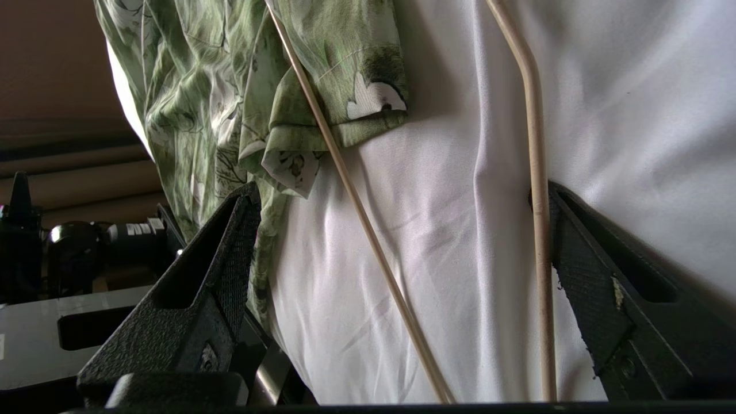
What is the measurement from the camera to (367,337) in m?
0.207

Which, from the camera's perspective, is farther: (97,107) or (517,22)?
(97,107)

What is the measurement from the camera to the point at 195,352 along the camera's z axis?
70mm

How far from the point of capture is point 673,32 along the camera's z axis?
0.079m

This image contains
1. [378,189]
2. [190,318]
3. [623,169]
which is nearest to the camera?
[190,318]

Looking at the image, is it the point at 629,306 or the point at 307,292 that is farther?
the point at 307,292

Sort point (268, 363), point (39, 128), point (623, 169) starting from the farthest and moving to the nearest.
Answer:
point (39, 128) > point (268, 363) > point (623, 169)

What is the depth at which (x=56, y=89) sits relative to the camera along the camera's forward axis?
4.093ft

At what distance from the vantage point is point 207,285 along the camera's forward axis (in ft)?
0.259

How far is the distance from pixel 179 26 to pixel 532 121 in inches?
13.50

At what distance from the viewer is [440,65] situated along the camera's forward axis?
0.416 feet

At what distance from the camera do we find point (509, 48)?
0.107 metres

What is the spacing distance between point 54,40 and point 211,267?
61.96 inches

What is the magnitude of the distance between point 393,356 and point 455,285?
68mm

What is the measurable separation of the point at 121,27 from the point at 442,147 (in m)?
0.499

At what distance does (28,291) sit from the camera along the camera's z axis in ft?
1.990

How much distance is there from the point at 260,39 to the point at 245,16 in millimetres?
29

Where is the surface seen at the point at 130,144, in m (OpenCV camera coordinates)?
(-0.897, -0.248, 1.392)

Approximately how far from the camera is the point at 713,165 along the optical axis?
78mm

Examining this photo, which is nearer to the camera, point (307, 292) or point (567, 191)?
point (567, 191)

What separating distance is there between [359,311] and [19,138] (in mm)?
1553

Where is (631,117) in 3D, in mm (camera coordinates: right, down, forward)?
(62, -22, 88)

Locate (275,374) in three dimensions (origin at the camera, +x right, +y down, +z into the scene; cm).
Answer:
(-10.9, 18.9, 42.9)
